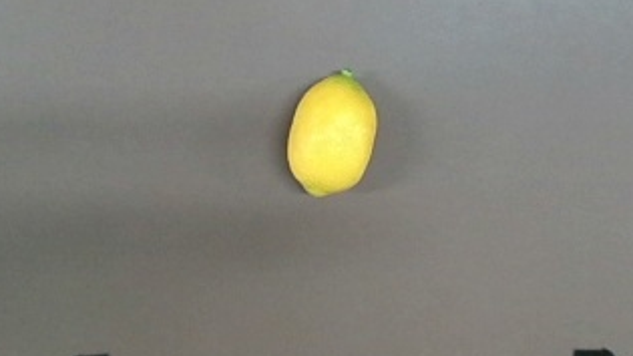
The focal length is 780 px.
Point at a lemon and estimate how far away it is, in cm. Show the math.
Position in the image: (336, 121)
Edges: (320, 195), (345, 70)
Span in pixels = sqrt((345 - 320)^2 + (195 - 70)^2) = 127 px
Physical span: about 9.0 cm
Distance = focal length * physical span / span in pixels = 780 * 9.0 / 127 = 55.3 cm
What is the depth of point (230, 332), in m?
0.61
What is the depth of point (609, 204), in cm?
60.3
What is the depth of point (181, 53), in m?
0.59
